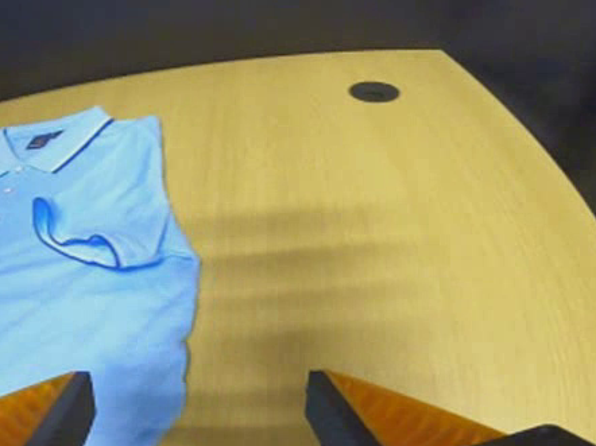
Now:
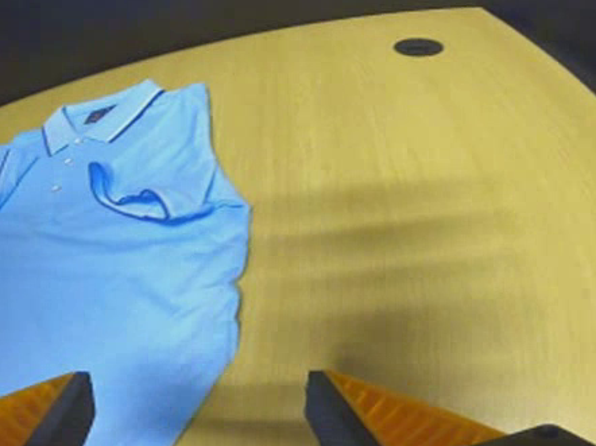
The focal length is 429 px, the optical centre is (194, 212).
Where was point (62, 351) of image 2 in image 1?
hidden
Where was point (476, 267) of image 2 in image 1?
[418, 325]
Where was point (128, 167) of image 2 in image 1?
[74, 204]
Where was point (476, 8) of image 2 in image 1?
[437, 52]
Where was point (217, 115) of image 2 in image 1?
[169, 153]
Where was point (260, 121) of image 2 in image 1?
[209, 162]
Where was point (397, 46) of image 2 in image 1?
[352, 89]
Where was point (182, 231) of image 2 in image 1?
[130, 280]
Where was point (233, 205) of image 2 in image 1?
[184, 257]
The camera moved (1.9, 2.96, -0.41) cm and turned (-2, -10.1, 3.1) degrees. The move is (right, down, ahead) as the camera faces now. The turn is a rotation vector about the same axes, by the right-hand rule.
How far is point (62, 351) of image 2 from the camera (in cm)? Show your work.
Match in image 1: hidden, so can't triangulate
Depth ≈ 30.3 cm
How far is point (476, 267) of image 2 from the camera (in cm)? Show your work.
Match in image 1: (418, 325)
Lens distortion: too large to triangulate
Depth ≈ 23.3 cm
